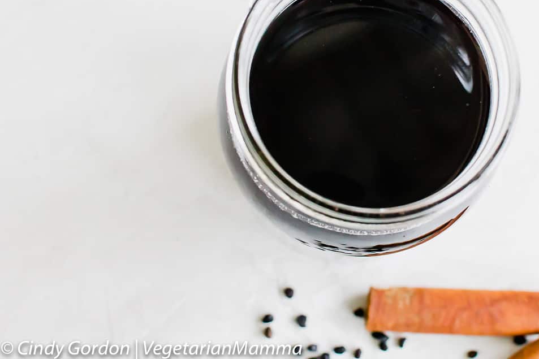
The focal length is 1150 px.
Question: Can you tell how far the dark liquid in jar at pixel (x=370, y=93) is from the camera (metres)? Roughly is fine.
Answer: It's roughly 0.36 m from the lens.

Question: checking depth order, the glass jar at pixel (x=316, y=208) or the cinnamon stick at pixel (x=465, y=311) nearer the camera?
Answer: The glass jar sits closer.

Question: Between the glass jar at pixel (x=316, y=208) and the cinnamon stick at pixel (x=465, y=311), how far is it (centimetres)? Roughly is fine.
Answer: Roughly 13 cm.

